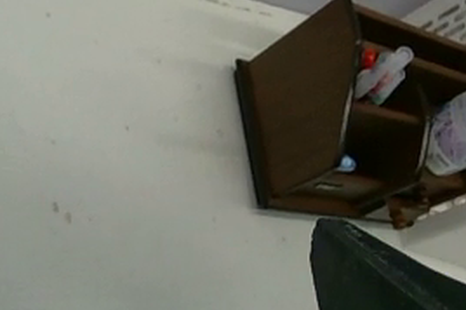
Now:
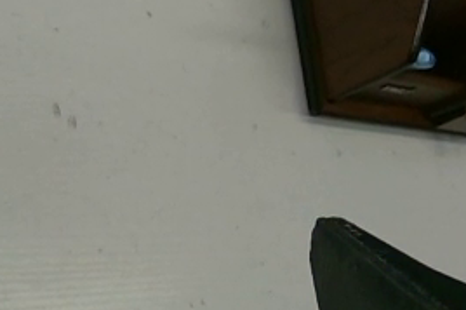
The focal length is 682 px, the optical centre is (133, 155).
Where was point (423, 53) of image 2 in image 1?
[346, 159]
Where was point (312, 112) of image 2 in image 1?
[260, 206]
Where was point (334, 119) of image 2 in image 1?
[278, 211]
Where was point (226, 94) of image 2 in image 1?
[190, 192]
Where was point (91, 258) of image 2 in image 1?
out of view
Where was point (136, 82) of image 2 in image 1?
[118, 184]
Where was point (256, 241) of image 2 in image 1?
out of view
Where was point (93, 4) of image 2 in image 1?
[82, 120]
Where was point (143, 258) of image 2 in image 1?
out of view
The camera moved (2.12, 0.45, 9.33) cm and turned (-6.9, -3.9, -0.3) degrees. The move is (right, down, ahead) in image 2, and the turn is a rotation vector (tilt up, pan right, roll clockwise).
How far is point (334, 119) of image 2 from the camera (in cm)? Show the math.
Same point in image 1: (278, 211)
Lens distortion: small
With the camera's turn undone = (278, 211) rotated by (6.9, 3.9, 0.3) degrees = (327, 130)
Parallax in y = 130 - 119 = 11 px
Pixels from centre = 130 - 155 = -25 px
Depth = (focal length * move down - pixels from centre * move ahead) / parallax = (682 * 0.45 - (-25) * 9.33) / 11 = (306.9 - (-233.25)) / 11 = 540.15 / 11 = 49.1 cm
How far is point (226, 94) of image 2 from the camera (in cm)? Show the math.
Same point in image 1: (190, 192)
Lens distortion: small
With the camera's turn undone = (190, 192) rotated by (6.9, 3.9, 0.3) degrees = (237, 110)
Parallax in y = 110 - 94 = 16 px
Pixels from centre = 110 - 155 = -45 px
Depth = (focal length * move down - pixels from centre * move ahead) / parallax = (682 * 0.45 - (-45) * 9.33) / 16 = (306.9 - (-419.85)) / 16 = 726.75 / 16 = 45.4 cm
